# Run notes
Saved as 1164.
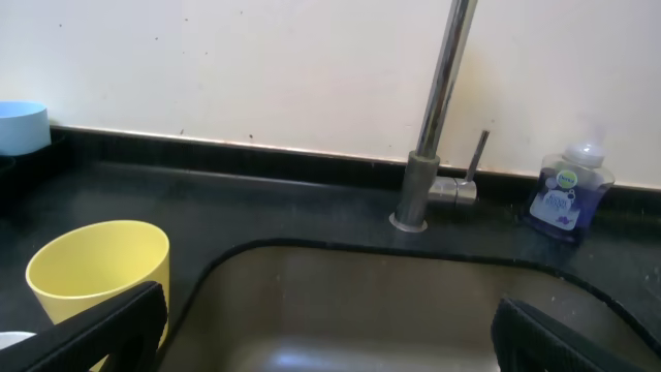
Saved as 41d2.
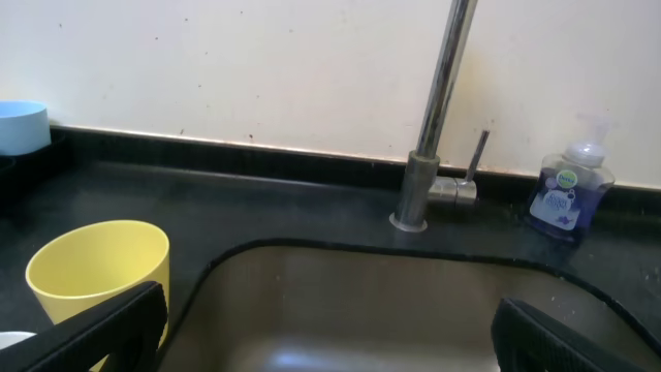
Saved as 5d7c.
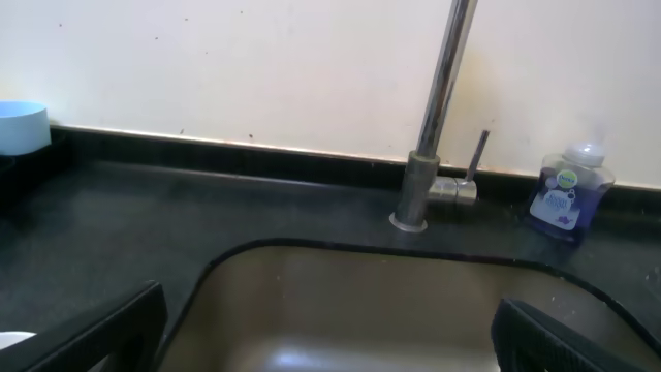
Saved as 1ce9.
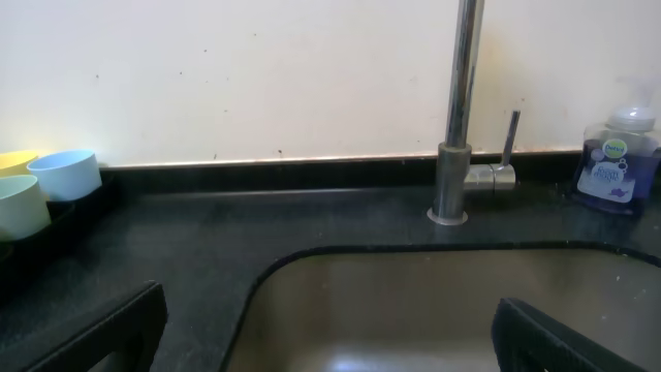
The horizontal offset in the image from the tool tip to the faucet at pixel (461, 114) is 0.141 meters to the right.
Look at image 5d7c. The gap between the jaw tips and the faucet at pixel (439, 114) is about 0.326 meters.
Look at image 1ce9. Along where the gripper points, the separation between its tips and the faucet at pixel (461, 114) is 0.300 meters.
